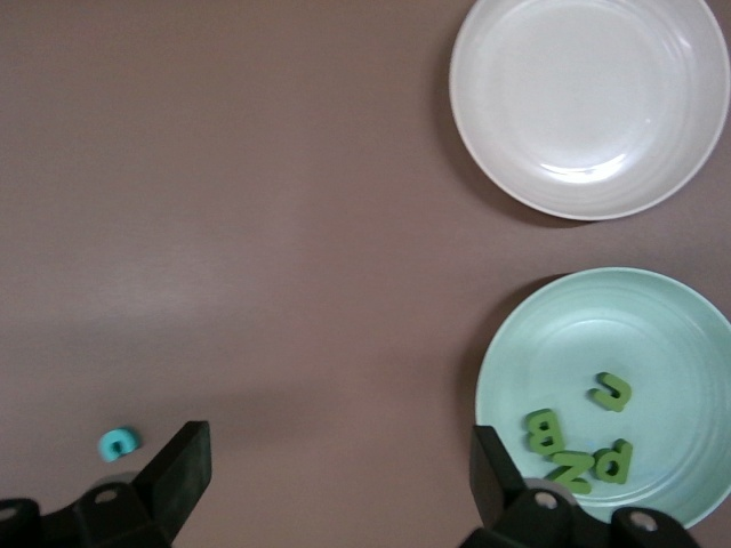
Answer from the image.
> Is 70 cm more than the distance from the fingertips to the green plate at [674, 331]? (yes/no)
yes
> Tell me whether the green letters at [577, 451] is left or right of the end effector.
right
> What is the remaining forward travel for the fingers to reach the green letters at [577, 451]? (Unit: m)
0.160
